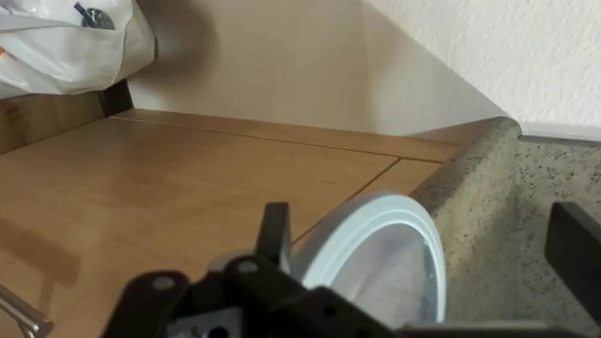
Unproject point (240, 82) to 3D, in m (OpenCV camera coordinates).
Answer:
(-0.086, -0.126, 0.705)

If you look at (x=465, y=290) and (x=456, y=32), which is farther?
(x=456, y=32)

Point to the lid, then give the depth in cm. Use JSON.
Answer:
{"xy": [393, 262], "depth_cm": 30.4}

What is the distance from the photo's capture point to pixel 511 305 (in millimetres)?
526

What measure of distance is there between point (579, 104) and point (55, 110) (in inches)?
32.59

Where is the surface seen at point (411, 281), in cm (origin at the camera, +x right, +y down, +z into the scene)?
(7.6, 7.6, 32.0)

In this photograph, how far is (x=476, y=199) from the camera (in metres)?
0.402

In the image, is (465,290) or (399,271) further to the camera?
(465,290)

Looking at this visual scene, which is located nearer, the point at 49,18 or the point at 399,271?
the point at 399,271

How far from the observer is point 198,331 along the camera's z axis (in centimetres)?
11.4

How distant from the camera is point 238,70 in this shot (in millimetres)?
696

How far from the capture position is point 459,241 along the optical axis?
1.260ft

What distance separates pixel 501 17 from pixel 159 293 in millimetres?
440

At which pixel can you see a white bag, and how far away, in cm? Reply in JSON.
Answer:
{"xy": [42, 43], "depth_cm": 52.8}

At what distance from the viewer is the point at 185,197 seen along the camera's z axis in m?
0.520

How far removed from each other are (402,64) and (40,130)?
26.09 inches

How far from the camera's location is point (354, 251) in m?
0.241

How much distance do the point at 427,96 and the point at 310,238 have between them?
1.137 feet

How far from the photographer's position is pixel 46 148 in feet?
2.564
